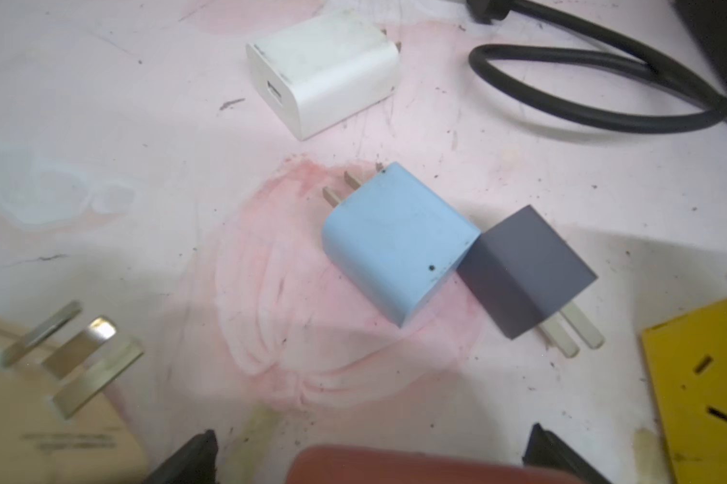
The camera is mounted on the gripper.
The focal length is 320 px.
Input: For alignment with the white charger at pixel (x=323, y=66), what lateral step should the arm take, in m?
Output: My estimate is 0.022m left.
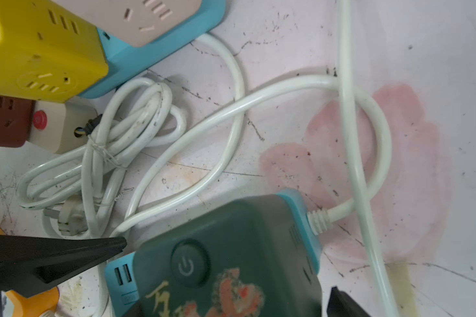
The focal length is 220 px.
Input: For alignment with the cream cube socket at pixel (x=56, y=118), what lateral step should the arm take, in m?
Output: My estimate is 0.161m left.
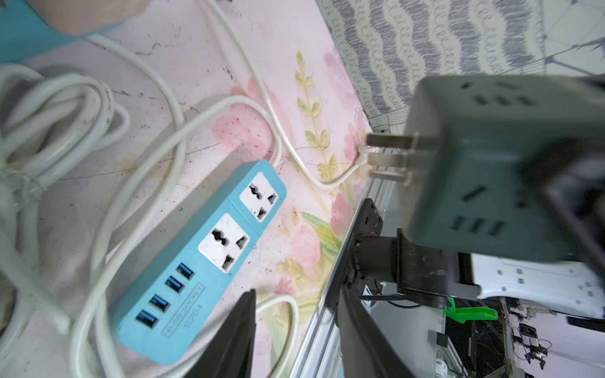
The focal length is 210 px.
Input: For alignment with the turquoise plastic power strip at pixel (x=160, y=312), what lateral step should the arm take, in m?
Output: My estimate is 0.090m left.
